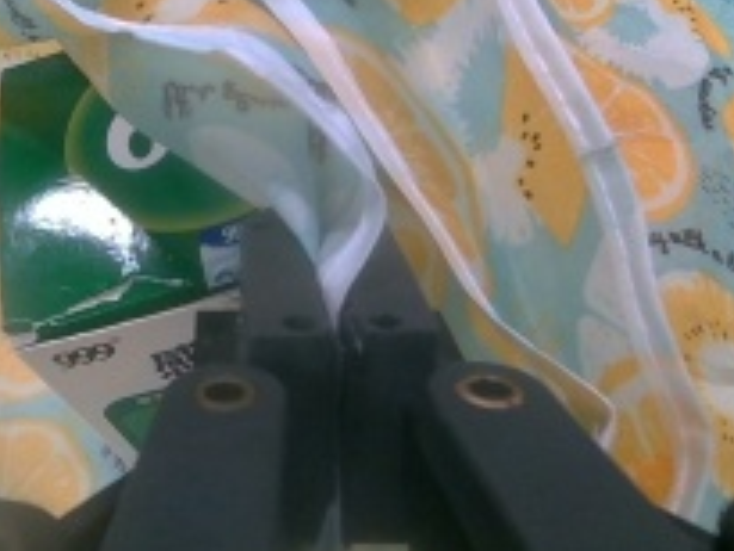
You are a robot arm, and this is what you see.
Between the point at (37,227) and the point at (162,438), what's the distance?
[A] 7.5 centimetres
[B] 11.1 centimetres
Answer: [A] 7.5 centimetres
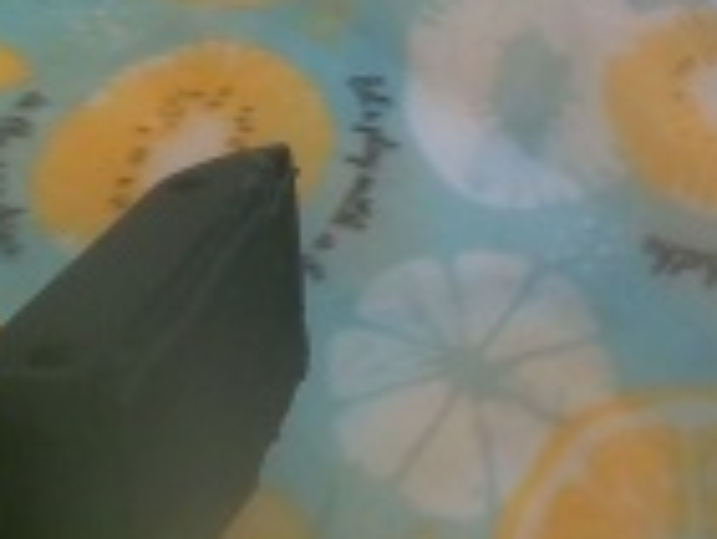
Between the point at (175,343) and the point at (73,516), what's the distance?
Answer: 1.2 centimetres
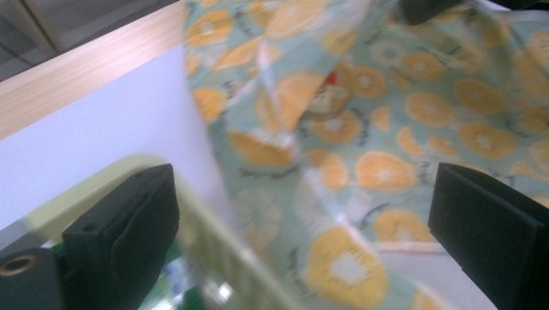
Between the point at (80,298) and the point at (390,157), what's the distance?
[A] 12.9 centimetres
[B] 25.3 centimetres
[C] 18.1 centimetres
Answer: [B] 25.3 centimetres
